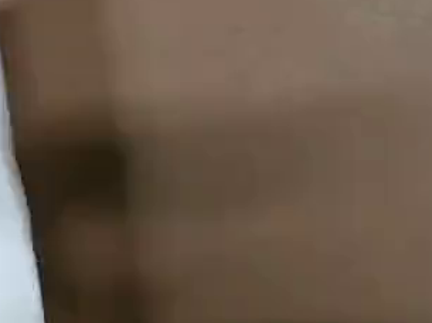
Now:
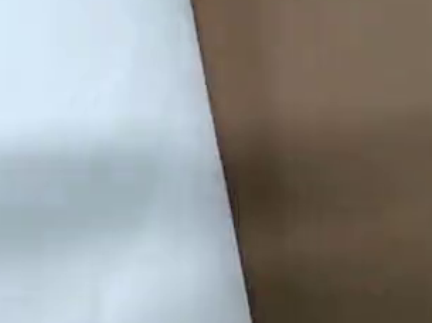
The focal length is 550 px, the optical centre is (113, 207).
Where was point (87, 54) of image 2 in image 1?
out of view
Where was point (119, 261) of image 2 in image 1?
out of view
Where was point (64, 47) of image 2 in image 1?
out of view
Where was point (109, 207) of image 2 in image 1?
out of view
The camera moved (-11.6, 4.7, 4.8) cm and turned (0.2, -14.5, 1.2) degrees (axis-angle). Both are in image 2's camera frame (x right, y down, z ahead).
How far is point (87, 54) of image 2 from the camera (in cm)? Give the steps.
Same point in image 1: out of view, so can't triangulate
Depth ≈ 15.9 cm
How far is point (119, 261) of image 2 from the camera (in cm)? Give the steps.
Same point in image 1: out of view, so can't triangulate
Depth ≈ 16.8 cm
